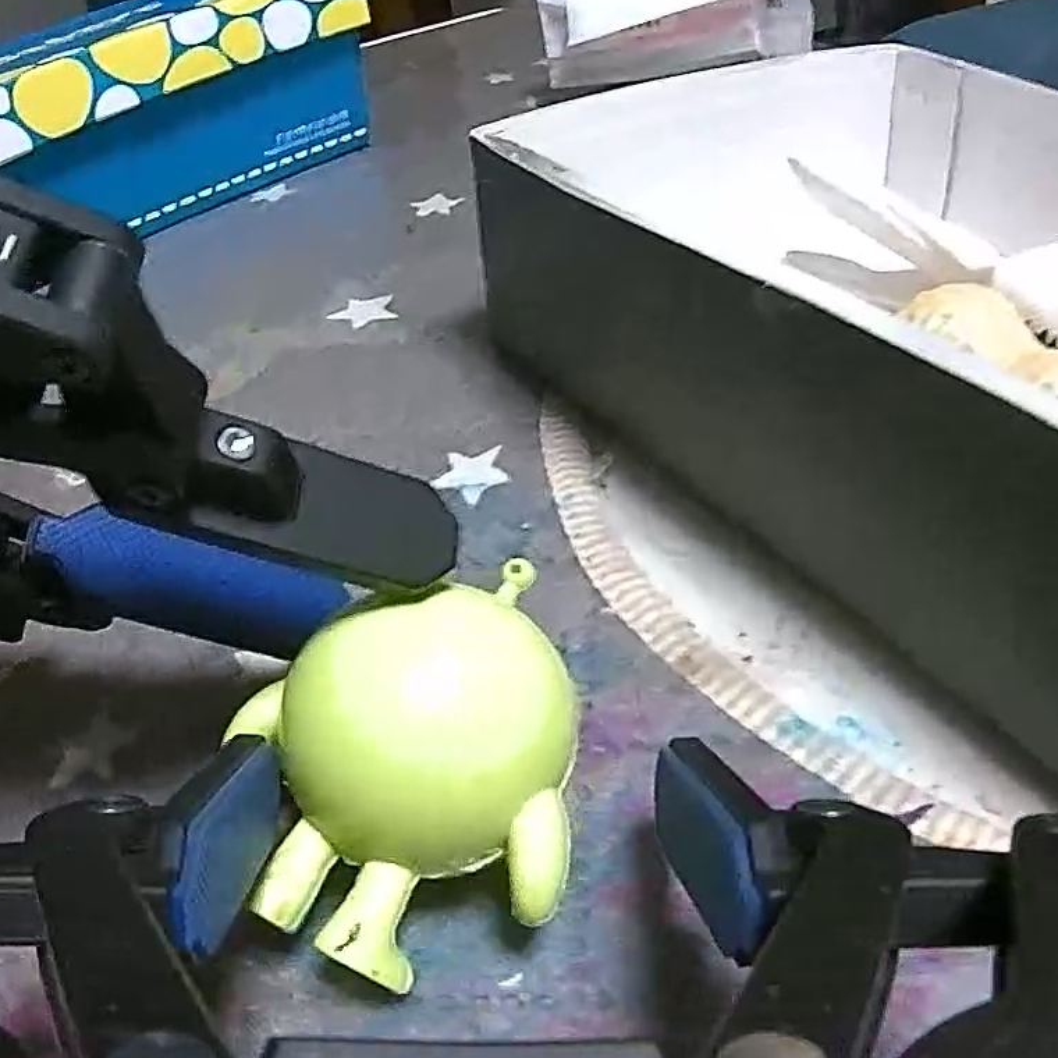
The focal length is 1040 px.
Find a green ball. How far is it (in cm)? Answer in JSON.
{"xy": [430, 714], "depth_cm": 13.3}
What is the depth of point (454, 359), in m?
0.319
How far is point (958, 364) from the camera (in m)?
0.160
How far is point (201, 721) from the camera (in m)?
0.211
